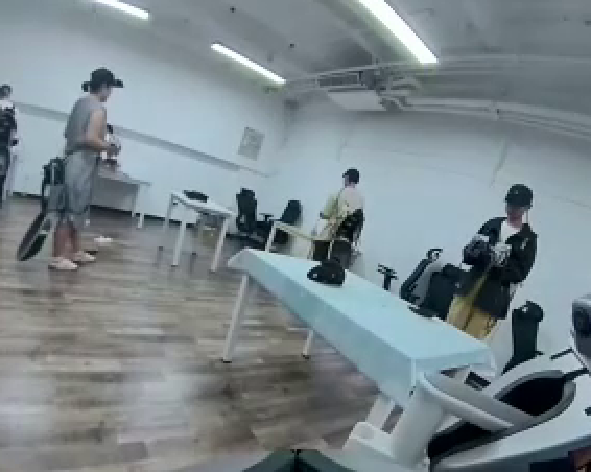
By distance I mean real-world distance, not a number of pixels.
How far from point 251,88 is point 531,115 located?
4776 mm

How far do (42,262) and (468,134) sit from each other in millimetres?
4835

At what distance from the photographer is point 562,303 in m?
2.529

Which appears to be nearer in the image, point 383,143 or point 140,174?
point 383,143

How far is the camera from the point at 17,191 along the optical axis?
4139mm

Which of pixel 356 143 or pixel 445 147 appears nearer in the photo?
pixel 445 147

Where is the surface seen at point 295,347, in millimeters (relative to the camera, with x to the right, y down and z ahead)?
(1, 903, 2441)

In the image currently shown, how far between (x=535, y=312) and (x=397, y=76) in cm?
326.1

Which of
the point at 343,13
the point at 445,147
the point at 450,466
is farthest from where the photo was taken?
the point at 445,147

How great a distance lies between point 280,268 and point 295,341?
1198 mm

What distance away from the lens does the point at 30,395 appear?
1009mm

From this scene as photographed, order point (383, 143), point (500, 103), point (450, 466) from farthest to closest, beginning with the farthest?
point (383, 143)
point (500, 103)
point (450, 466)

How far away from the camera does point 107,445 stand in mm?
951

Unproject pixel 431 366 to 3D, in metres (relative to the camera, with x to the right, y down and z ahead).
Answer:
(0.477, 0.441, 0.981)

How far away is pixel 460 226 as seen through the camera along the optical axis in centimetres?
354.7

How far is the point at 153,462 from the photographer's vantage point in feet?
3.147

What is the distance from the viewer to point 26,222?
3.200 m

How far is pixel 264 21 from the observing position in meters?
4.213

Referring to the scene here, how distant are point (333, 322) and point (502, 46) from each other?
12.319ft

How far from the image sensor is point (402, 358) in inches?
37.19

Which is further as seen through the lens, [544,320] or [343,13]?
[343,13]

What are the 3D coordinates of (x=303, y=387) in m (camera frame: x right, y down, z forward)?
(0.056, 0.983, 1.895)

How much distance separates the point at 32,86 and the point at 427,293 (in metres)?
6.255
